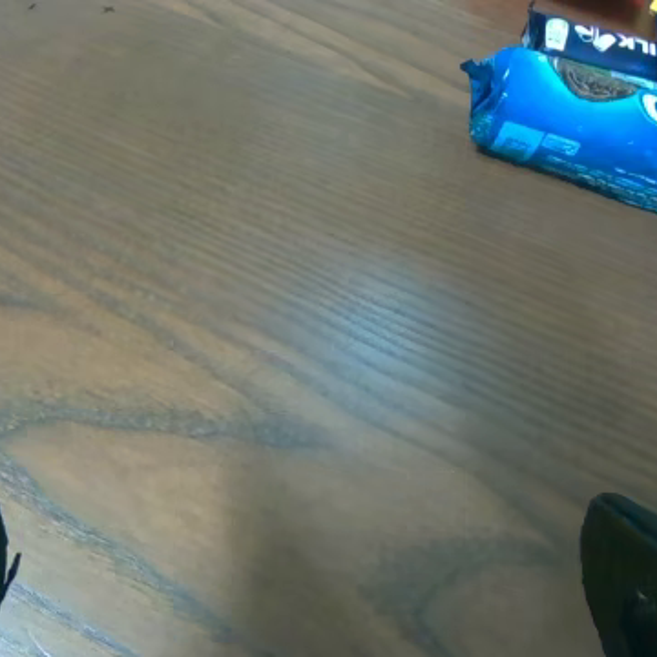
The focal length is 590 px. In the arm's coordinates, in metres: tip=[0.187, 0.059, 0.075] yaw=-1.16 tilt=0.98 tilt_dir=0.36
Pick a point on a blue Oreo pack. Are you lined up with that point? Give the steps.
Blue Oreo pack: pixel (656, 135)
Going straight down, the gripper lands at: (260, 608)
Error right in the image ≈ 0.151 m
Error up in the image ≈ 0.170 m
Image right, in the arm's axes = (cos(yaw), sin(yaw)) = (cos(-1.16), sin(-1.16)) = (0.399, -0.917)
Image up, in the arm's axes = (-sin(yaw), cos(yaw)) = (0.917, 0.399)
Move = error right × image right + error up × image up = 0.151 × (0.399, -0.917) + 0.170 × (0.917, 0.399) = (0.216, -0.071) m
Target = tip + move = (0.187, 0.059) + (0.216, -0.071) = (0.403, -0.012) m
Distance to move = √(0.216² + (-0.071)²) = 0.227 m
Lined up (within 0.02 m)? 0.227 ≥ 0.02, so no
